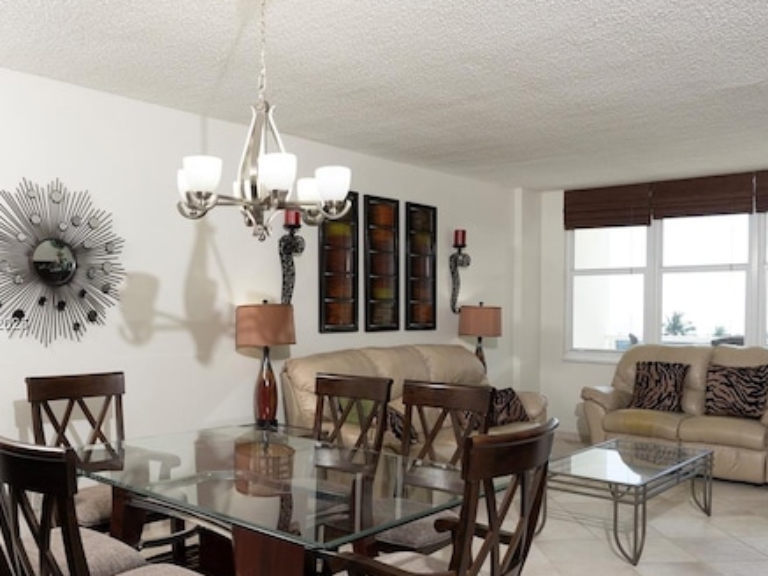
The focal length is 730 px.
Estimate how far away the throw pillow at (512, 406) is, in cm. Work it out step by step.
Edge pixels: (508, 387), (508, 424)
Real size ≈ 26.3 cm
Size in the image = 424 - 387 = 37 px
Distance from the camera = focal length * real size / size in the image = 730 * 26.3 / 37 = 518.9 cm
